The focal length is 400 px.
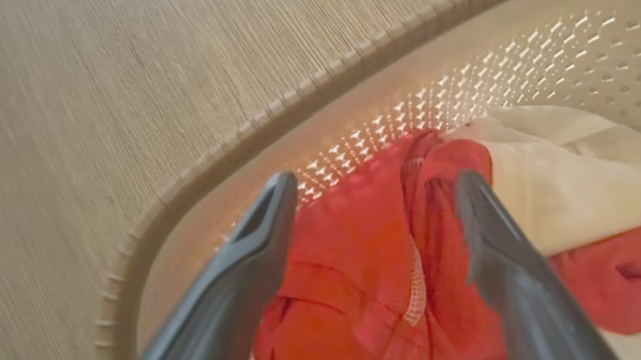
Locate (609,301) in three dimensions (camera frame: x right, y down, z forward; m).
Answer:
(0.140, 0.061, 0.181)

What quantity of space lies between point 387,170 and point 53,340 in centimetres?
30.0

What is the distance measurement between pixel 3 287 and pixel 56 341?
0.065m

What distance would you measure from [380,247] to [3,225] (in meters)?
0.330

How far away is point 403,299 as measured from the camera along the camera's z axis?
0.645ft

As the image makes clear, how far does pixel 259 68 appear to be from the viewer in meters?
0.344

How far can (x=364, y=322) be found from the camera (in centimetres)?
20.0

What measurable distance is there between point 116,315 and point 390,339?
0.114m

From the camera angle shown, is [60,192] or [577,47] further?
[60,192]

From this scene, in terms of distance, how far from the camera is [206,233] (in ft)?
0.595

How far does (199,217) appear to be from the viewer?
176 mm

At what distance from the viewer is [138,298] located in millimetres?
167

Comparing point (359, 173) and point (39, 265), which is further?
point (39, 265)

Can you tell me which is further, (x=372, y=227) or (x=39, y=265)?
(x=39, y=265)

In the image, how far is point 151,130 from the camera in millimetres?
354

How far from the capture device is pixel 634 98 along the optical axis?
0.181 m

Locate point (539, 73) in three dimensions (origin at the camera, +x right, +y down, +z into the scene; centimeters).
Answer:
(11.6, -5.7, 19.4)

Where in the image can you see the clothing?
[359,310]
